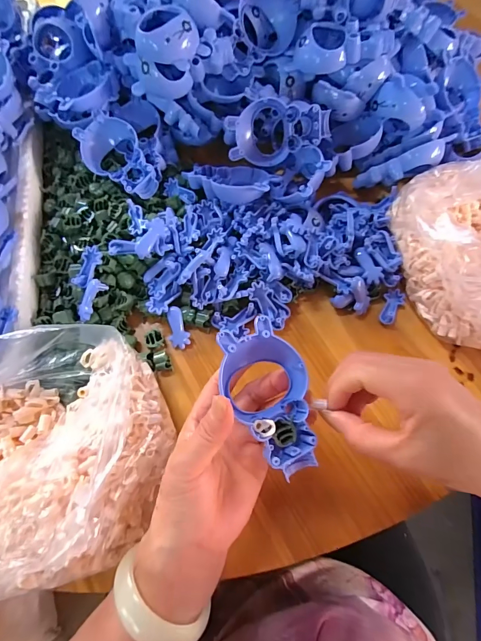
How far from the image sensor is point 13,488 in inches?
10.16

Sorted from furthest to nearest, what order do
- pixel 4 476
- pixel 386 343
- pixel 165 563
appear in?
pixel 386 343 > pixel 4 476 > pixel 165 563

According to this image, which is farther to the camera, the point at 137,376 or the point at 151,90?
the point at 151,90

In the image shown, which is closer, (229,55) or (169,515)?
(169,515)

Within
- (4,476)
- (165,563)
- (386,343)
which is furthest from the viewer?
(386,343)

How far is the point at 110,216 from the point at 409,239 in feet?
0.966

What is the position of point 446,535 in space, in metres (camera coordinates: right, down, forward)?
(0.543, 0.565, 0.957)

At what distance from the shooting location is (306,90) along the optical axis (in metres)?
0.390

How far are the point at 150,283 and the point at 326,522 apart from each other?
0.259m

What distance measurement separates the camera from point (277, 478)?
0.306 meters

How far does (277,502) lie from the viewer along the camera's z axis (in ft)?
0.982

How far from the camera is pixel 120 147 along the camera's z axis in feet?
1.328

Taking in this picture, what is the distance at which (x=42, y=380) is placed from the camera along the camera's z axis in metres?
0.301

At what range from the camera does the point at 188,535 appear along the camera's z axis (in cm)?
23.0

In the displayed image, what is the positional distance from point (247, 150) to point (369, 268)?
172mm

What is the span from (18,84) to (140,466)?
0.431 meters

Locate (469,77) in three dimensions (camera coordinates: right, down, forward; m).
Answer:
(0.257, -0.273, 0.408)

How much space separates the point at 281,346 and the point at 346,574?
30.1cm

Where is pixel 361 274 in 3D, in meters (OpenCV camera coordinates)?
(0.116, -0.045, 0.347)

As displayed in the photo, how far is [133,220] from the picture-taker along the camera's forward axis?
14.05 inches

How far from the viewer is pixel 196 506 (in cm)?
22.7

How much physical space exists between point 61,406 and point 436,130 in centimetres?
46.4

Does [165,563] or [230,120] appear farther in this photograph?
[230,120]
